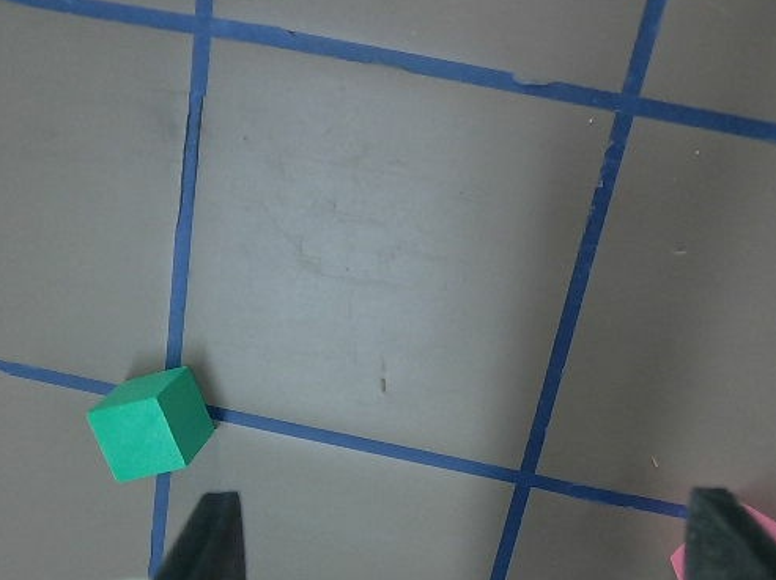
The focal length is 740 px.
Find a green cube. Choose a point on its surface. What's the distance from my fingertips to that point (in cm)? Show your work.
Where the fingertips would meet: pixel (462, 504), depth: about 15.9 cm
Green cube: pixel (153, 423), depth: about 43.9 cm
Ahead = object depth - fingertip depth = 43.9 - 15.9 = 28.0 cm
Right of the fingertips: about -16.4 cm
Down from the fingertips: about 2.0 cm
Total distance = sqrt(ahead^2 + right^2 + down^2) = sqrt(28.0^2 + (-16.4)^2 + 2.0^2) = 32.5 cm
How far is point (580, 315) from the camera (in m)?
0.44
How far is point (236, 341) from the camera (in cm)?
47.1
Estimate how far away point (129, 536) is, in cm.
53.0
